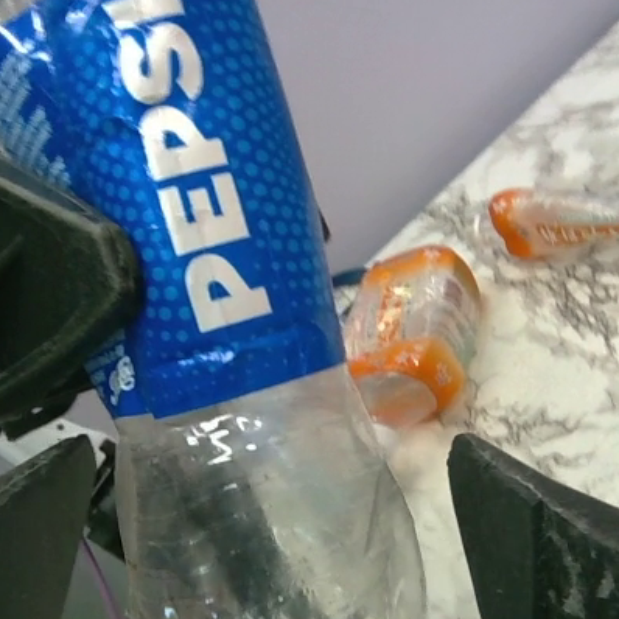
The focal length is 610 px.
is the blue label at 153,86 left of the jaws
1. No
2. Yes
2. Yes
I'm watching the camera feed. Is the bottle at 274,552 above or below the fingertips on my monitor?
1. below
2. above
1. below
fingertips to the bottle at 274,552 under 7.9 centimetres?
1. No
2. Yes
2. Yes
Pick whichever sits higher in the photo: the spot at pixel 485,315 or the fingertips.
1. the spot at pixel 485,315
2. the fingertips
1. the spot at pixel 485,315
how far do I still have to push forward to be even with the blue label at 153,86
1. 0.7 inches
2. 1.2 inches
1. 0.7 inches
